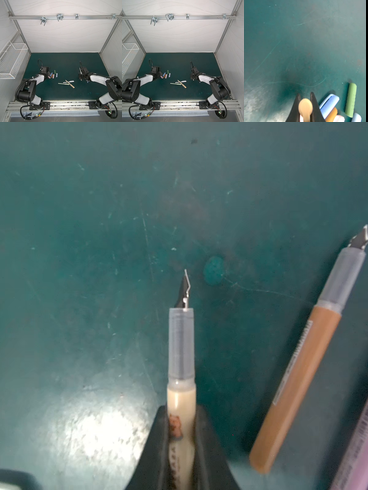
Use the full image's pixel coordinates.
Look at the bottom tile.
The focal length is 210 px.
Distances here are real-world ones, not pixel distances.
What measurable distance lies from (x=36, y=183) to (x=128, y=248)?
73 millimetres

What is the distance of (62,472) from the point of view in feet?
0.392

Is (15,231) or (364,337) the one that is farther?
(15,231)

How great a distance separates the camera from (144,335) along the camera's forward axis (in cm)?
11.7

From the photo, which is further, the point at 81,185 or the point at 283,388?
the point at 81,185

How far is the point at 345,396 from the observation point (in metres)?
0.106

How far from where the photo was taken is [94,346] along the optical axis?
0.120 meters

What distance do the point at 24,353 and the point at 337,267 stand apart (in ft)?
0.586

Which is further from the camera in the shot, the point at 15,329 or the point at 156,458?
the point at 15,329

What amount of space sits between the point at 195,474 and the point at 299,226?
115 millimetres

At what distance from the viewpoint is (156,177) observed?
0.120 m

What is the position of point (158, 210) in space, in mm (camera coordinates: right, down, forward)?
(-15, -52, 119)

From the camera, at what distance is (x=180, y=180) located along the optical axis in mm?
118

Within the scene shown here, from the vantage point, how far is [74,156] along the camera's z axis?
12.5 cm

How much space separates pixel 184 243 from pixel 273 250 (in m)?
0.048

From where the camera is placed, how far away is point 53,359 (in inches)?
4.81

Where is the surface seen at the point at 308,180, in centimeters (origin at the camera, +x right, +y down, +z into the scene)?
(6.8, -6.4, 11.2)
